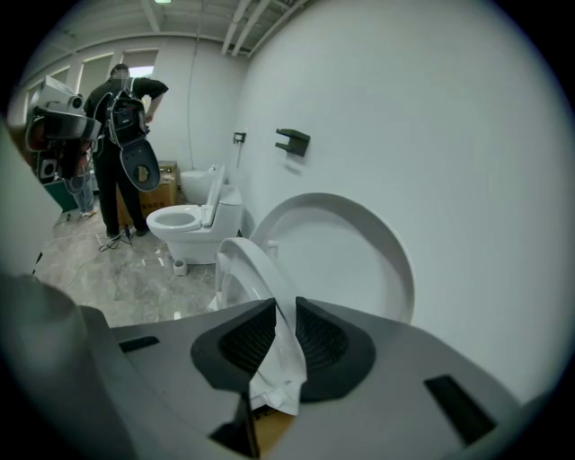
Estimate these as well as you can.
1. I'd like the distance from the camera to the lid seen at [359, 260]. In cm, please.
18.0 centimeters
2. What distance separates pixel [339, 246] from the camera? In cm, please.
20.7 centimeters
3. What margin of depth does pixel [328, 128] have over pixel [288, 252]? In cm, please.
14.9 centimeters
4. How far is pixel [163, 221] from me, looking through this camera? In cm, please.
80.8 centimeters
